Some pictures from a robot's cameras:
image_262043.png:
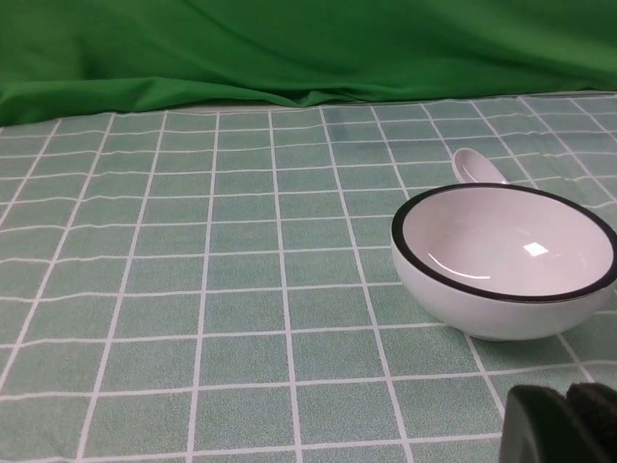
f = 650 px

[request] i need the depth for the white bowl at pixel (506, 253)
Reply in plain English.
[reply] Estimated at 14.3 inches.
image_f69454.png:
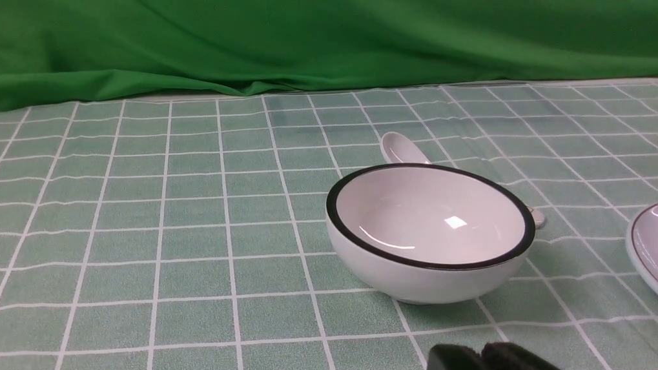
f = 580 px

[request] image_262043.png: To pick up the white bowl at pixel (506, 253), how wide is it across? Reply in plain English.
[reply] It measures about 4.2 inches.
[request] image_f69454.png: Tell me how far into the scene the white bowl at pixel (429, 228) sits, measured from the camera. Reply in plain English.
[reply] 14.3 inches, roughly.
